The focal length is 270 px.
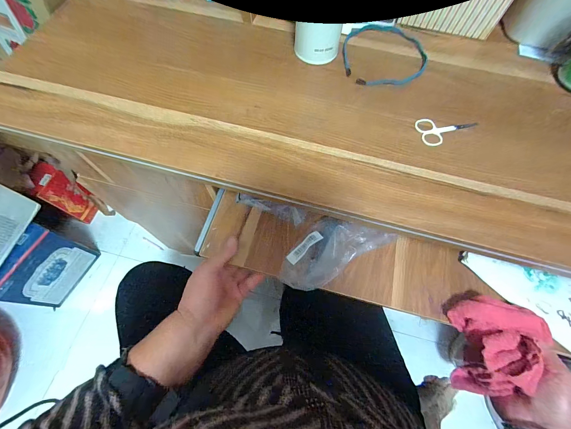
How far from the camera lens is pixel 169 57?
402 millimetres

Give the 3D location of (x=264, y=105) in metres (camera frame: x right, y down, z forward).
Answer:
(-0.029, -0.147, 0.360)

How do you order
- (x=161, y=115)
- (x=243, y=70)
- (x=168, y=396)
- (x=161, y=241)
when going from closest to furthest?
(x=168, y=396) → (x=161, y=115) → (x=243, y=70) → (x=161, y=241)

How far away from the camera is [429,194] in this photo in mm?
309

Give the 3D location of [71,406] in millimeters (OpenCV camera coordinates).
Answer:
(-197, 176, 245)

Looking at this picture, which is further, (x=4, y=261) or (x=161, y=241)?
(x=161, y=241)

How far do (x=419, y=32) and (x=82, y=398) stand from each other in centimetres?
63.6

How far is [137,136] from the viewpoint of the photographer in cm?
33.4

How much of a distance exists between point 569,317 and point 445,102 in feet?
1.060

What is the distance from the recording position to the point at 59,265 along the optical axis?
0.860 meters

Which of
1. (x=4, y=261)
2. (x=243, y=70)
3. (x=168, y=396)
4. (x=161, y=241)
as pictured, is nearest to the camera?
(x=168, y=396)

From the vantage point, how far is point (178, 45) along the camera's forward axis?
410 mm

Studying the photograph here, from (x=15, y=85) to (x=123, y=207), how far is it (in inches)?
28.07

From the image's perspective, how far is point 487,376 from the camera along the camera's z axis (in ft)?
1.028

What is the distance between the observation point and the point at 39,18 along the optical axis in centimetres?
43.7

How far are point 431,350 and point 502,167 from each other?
77.6cm

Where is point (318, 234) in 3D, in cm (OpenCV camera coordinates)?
(4.6, 2.7, 36.7)

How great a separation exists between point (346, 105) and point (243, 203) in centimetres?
19.8

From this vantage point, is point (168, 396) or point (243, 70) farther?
point (243, 70)

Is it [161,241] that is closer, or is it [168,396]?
[168,396]

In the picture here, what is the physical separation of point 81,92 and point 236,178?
25.8cm

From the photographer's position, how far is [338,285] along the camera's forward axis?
1.187 ft

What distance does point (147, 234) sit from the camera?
107.1cm
